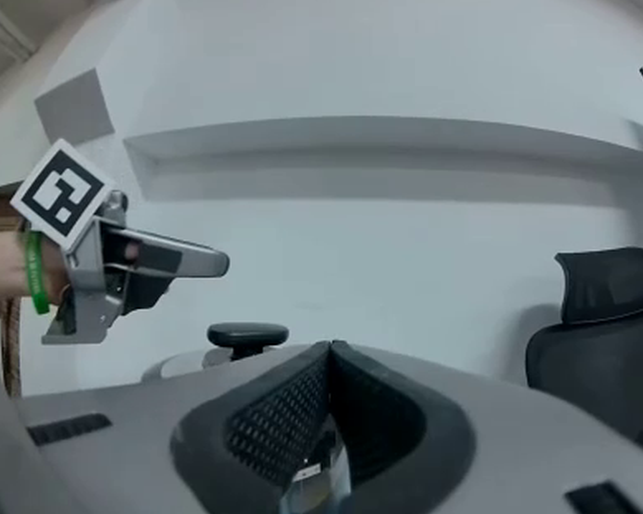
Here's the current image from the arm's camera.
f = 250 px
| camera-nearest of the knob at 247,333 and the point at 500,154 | the knob at 247,333 |
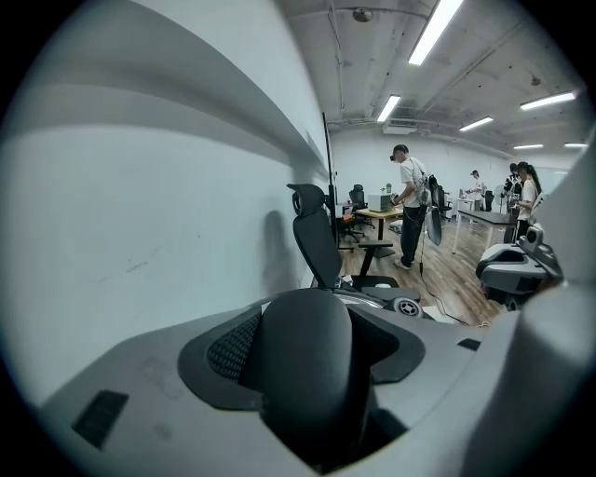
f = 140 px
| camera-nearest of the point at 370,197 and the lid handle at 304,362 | the lid handle at 304,362 |
